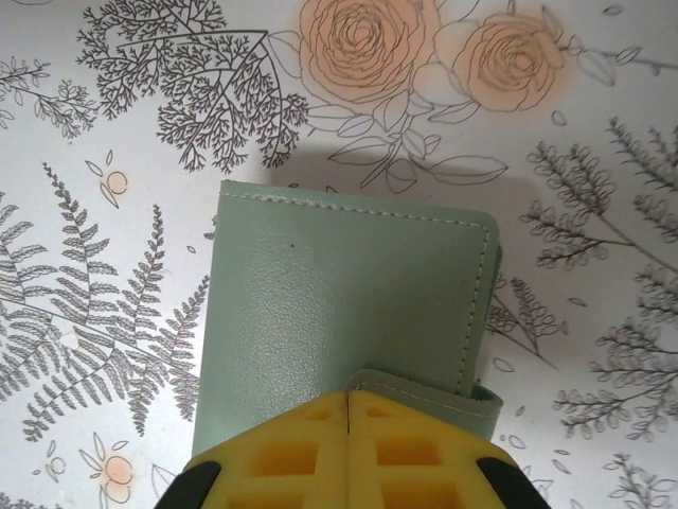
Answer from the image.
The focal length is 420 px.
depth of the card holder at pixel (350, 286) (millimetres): 98
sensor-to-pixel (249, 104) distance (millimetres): 125
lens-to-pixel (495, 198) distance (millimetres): 116
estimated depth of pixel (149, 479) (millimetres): 142
